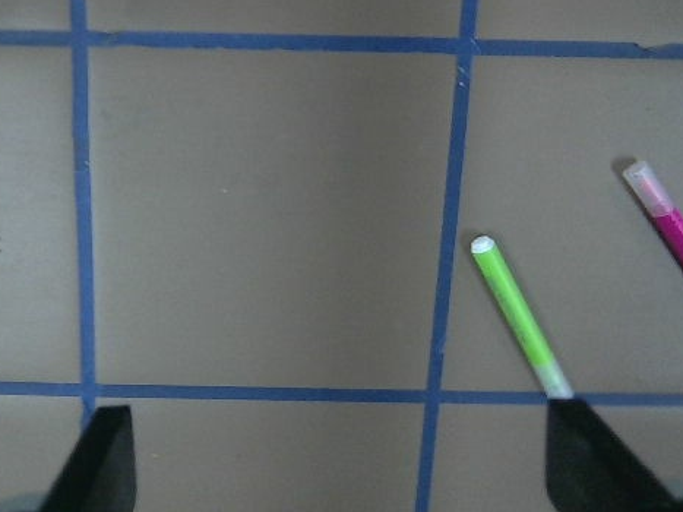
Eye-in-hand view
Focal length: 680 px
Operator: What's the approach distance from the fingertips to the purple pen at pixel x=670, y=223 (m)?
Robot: Approximately 0.277 m
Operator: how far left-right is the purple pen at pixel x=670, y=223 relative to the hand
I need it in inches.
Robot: Right 9.2 in
